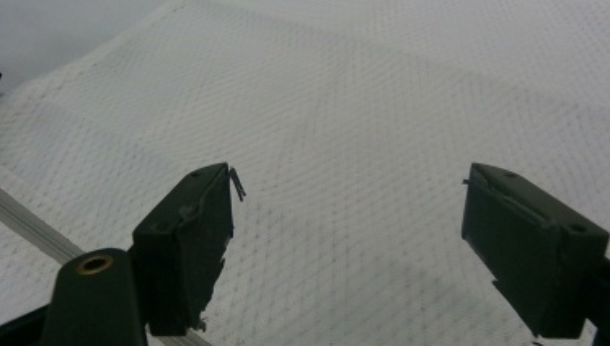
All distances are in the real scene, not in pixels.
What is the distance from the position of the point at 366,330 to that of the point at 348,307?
0.041 feet

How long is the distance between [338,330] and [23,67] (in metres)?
0.318

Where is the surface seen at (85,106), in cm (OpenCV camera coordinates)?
(-15.8, -4.8, 25.8)

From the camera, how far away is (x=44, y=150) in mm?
237

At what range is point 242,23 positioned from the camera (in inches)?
12.17

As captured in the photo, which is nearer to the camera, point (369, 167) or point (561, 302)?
point (561, 302)

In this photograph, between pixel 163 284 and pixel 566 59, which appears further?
pixel 566 59

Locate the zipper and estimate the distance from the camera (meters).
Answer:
[22,211], 0.210 meters

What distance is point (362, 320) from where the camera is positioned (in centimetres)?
16.1

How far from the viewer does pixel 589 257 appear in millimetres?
65

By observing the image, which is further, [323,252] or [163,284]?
[323,252]

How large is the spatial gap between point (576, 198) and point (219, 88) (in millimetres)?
237

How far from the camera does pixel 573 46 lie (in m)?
0.270

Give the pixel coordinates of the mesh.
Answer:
(397, 93)

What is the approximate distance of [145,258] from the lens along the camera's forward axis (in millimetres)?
70

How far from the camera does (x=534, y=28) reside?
28.7 cm

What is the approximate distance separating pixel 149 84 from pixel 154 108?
2.9 cm

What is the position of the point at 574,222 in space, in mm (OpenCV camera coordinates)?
(53, 10, 67)

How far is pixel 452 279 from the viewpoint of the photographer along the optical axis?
0.554 ft
